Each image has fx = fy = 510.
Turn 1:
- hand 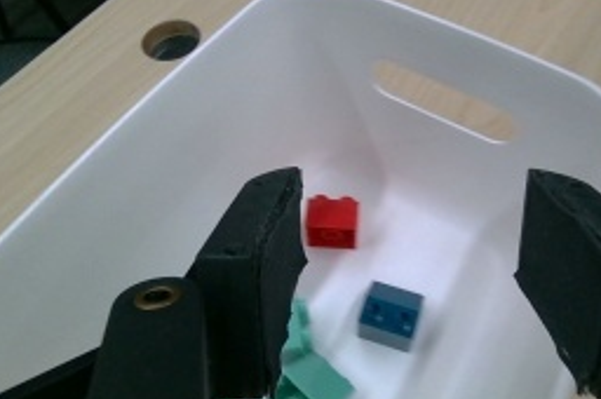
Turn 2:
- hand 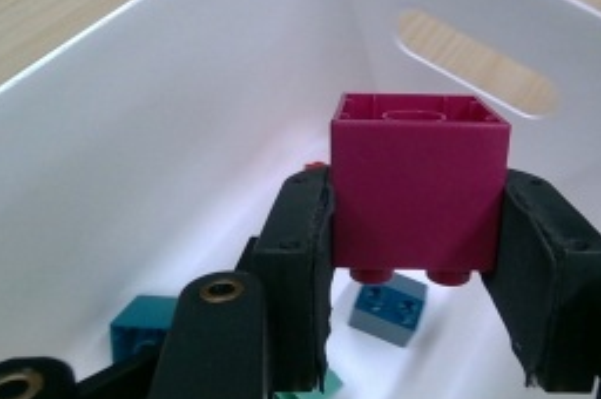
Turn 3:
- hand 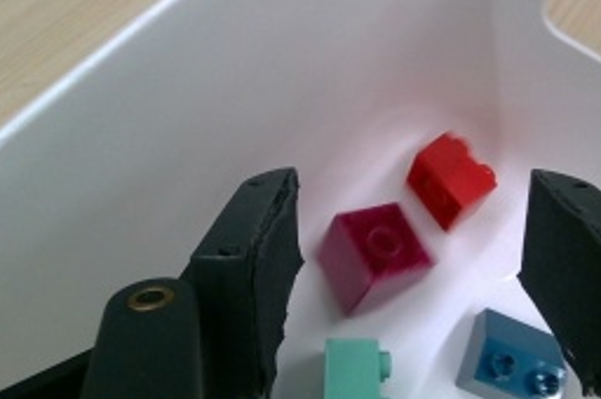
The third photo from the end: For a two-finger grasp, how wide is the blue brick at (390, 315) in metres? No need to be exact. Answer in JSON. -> {"value_m": 0.03}
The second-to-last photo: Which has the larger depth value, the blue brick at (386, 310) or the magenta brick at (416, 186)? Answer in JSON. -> {"value": "blue brick"}
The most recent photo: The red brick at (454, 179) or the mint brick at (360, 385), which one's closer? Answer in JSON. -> {"value": "mint brick"}
